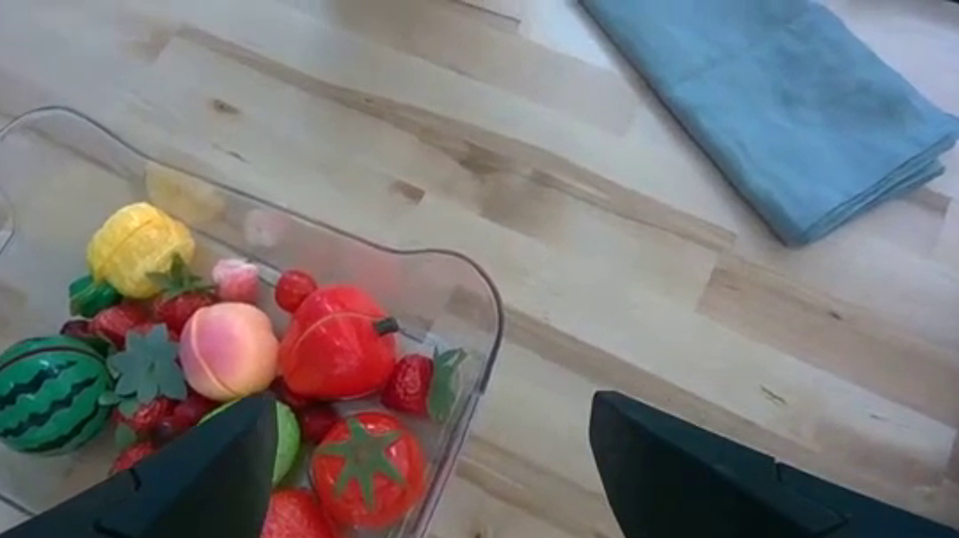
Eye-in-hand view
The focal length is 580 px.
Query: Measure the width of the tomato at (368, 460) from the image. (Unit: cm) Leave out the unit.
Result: 5.4
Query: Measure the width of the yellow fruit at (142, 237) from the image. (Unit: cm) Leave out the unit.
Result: 4.9
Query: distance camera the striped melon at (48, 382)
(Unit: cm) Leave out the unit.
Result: 28.3
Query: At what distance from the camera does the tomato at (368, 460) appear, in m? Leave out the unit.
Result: 0.268
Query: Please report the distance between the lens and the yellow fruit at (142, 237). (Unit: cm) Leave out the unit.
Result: 32.0
